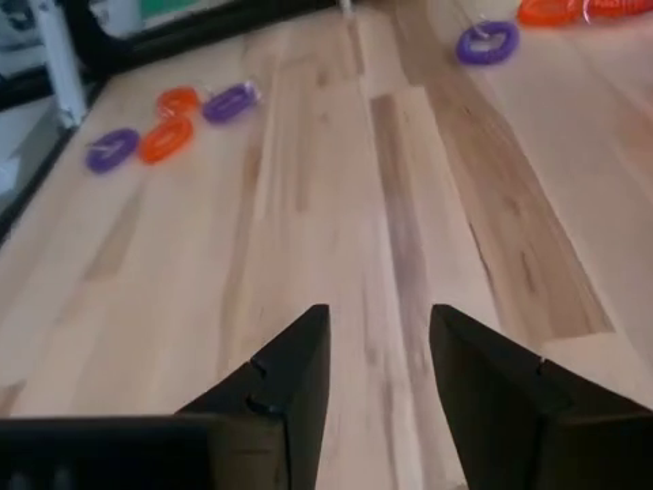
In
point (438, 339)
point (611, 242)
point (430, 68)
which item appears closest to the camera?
point (438, 339)

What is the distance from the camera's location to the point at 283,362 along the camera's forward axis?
0.243 ft

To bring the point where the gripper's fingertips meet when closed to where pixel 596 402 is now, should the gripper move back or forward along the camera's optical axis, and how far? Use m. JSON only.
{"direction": "back", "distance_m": 0.049}

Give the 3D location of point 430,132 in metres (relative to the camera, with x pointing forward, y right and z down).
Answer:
(0.297, 0.070, -0.076)

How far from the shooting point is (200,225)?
308 millimetres

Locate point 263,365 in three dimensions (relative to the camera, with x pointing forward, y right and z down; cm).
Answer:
(7.4, -1.0, 2.0)

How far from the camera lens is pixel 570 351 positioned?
0.178m

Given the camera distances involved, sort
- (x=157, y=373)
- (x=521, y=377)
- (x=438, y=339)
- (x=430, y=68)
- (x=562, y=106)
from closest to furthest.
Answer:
(x=521, y=377), (x=438, y=339), (x=157, y=373), (x=562, y=106), (x=430, y=68)

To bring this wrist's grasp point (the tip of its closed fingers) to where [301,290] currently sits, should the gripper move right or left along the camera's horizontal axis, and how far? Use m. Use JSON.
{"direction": "left", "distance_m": 0.028}

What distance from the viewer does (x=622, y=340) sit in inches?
6.90

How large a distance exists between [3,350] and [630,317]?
34.9 centimetres

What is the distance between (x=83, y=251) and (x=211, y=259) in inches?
4.52

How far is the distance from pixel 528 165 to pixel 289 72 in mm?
255

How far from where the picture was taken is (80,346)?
0.875 feet

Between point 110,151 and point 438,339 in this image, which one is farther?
point 110,151

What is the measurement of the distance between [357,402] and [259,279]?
9.7cm

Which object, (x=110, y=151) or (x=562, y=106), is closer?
(x=562, y=106)

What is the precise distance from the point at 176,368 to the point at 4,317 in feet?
0.505

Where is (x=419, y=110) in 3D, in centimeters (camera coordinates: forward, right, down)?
(31.6, 6.7, -9.6)

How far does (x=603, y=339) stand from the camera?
0.582ft

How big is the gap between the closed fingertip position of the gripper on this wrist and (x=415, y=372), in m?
0.094

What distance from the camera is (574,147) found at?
24.8 centimetres

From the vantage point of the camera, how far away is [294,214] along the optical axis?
11.25 inches

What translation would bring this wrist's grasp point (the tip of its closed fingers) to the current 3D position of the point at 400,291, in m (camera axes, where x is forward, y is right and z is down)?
(0.113, 0.023, 0.005)

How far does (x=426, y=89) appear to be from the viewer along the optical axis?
331mm

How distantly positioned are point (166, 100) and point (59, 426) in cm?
46.5

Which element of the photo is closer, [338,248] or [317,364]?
[317,364]
